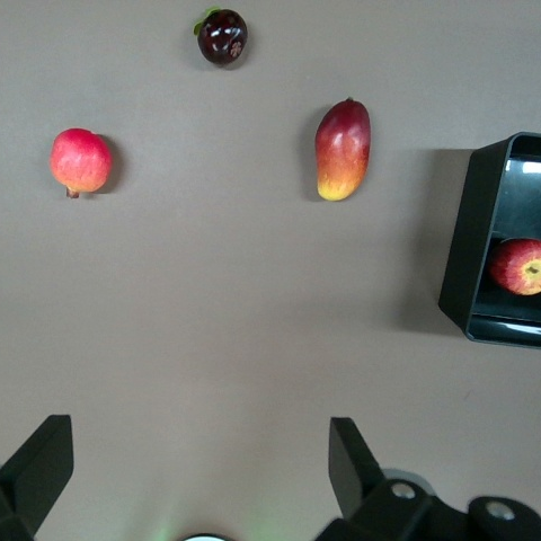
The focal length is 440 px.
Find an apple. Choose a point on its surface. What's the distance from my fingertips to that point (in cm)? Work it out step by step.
Where the fingertips would meet: at (200, 440), depth ≈ 16.4 cm
Apple: at (525, 267), depth ≈ 53.4 cm
Ahead = object depth − fingertip depth = 53.4 − 16.4 = 37.0 cm
Right of the fingertips ≈ 37.8 cm
Down from the fingertips ≈ -7.2 cm
Total distance = √(ahead² + right² + down²) = √(37.0² + 37.8² + (-7.2)²) = 53.4 cm
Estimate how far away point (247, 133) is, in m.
0.581
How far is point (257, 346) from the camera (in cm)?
64.0
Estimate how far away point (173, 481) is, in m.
0.692
